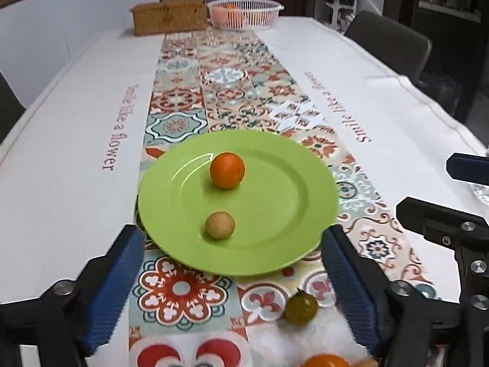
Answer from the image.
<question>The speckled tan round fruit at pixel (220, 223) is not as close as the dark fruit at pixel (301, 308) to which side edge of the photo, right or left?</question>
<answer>right</answer>
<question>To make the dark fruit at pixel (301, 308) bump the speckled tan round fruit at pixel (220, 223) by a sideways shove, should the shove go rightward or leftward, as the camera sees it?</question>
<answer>leftward</answer>
